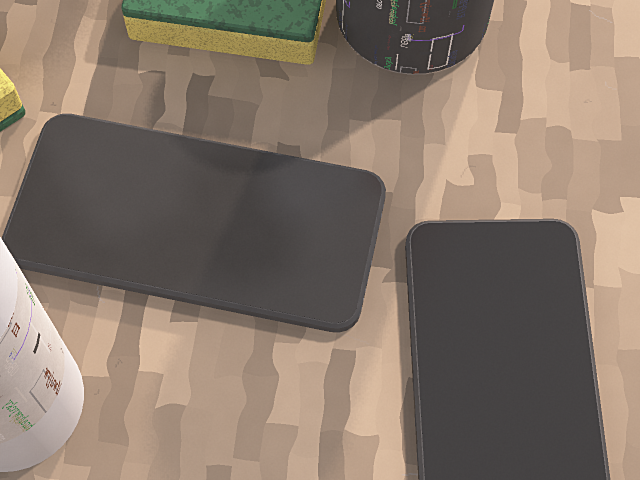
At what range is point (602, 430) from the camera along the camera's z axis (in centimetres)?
45.1

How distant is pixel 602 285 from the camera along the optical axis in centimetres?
48.5

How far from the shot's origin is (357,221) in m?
0.488

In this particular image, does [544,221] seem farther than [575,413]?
Yes

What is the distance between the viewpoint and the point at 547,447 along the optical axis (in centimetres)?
44.7

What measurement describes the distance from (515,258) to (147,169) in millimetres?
167

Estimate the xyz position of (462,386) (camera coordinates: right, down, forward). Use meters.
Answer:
(0.058, 0.060, 0.457)

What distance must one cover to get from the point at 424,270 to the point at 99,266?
13.9 cm

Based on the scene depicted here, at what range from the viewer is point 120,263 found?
18.88 inches

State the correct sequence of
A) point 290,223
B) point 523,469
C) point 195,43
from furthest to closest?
point 195,43
point 290,223
point 523,469

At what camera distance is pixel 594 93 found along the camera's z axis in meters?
0.526

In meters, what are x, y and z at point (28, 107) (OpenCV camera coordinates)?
(-0.136, -0.062, 0.521)

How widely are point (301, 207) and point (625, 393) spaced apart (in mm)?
158

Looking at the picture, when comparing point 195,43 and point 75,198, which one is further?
point 195,43

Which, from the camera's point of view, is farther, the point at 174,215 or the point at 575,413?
the point at 174,215

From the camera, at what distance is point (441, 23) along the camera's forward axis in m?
0.490

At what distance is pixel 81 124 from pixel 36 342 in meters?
0.152

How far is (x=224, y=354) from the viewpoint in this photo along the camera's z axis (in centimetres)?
47.1

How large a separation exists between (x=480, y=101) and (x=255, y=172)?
11.3cm

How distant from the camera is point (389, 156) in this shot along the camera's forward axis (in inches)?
20.14

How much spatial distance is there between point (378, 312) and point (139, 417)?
10.9cm

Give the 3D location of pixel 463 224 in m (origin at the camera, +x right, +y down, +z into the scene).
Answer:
(0.063, -0.007, 0.488)

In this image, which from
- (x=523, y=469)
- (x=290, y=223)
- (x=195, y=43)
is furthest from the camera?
(x=195, y=43)
